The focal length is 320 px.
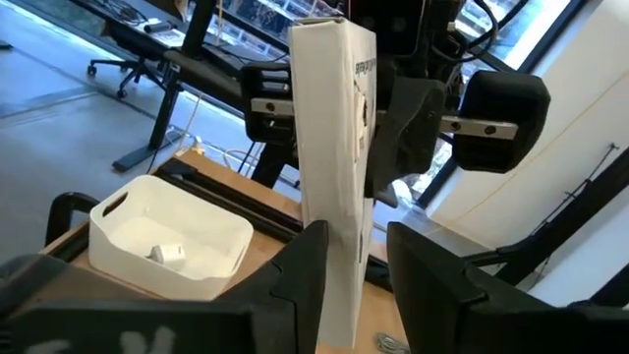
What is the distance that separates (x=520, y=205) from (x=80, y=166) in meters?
3.459

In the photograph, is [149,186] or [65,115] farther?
[65,115]

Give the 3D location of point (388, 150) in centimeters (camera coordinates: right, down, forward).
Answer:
(3.4, -1.4, 15.3)

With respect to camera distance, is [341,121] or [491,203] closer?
[341,121]

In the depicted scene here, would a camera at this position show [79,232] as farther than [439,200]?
No

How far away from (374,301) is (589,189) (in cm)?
44.8

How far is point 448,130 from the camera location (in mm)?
198

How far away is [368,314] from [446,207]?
2.741 meters

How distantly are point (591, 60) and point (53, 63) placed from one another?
4258 mm

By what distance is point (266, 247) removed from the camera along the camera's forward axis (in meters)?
0.621

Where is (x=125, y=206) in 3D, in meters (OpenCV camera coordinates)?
(-0.288, 0.039, 0.473)

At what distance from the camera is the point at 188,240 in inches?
20.59

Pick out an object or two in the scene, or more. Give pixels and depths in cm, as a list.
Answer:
- small white block [168, 253]: 44.9 cm

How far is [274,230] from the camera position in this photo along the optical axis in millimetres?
657

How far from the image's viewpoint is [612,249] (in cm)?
231.8

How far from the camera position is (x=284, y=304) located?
0.182 ft

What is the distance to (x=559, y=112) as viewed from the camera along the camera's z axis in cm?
259.7

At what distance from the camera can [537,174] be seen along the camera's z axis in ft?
9.265
